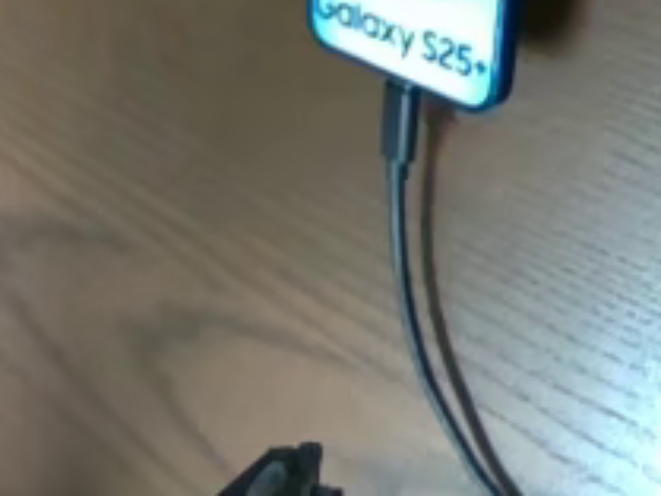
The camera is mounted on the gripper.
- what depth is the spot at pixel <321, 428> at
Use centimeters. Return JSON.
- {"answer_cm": 36.1}
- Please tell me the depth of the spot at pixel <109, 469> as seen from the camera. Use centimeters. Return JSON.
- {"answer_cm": 43.5}
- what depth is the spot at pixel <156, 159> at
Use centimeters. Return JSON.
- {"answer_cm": 38.5}
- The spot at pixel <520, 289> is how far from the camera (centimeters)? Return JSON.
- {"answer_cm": 30.1}
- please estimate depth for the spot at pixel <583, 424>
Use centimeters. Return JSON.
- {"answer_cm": 29.6}
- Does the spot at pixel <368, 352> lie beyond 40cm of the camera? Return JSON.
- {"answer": false}
